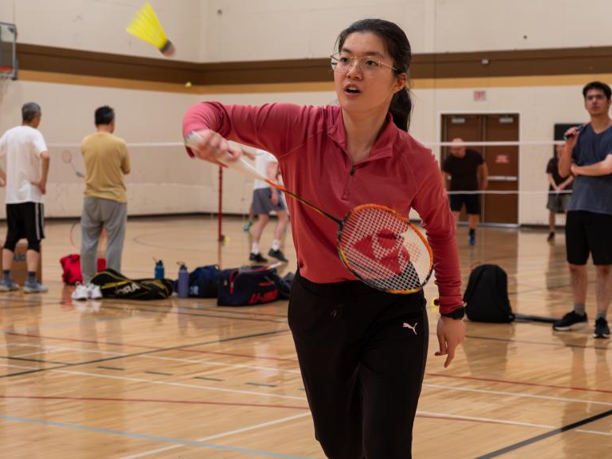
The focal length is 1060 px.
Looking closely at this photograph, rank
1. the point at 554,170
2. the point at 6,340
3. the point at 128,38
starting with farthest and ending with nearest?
the point at 128,38, the point at 554,170, the point at 6,340

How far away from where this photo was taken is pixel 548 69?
2522 centimetres

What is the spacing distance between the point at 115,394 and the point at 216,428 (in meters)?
1.21

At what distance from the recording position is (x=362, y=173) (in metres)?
3.66

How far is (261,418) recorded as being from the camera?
6.47 metres

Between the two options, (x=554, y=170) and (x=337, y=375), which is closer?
(x=337, y=375)

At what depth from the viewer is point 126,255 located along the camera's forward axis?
58.8 ft

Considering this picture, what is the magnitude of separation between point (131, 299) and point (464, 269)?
5.51 meters

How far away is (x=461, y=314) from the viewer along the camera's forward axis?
3863mm

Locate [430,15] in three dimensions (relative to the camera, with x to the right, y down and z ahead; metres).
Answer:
(3.13, -5.37, 26.50)

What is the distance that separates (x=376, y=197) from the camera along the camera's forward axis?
144 inches

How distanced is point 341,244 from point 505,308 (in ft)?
24.2

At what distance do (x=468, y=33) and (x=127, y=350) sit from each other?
745 inches

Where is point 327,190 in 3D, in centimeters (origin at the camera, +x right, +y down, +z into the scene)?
(7, -14, 366)

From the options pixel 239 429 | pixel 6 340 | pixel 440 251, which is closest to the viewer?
pixel 440 251

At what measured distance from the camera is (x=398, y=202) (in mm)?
3673

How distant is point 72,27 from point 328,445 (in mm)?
24316

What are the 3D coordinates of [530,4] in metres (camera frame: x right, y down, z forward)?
(5.37, -5.38, 25.22)

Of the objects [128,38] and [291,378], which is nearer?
[291,378]

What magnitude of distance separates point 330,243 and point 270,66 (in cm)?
2599

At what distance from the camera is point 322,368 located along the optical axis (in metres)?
3.73

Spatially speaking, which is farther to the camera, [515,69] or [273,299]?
[515,69]

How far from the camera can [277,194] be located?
1606 centimetres
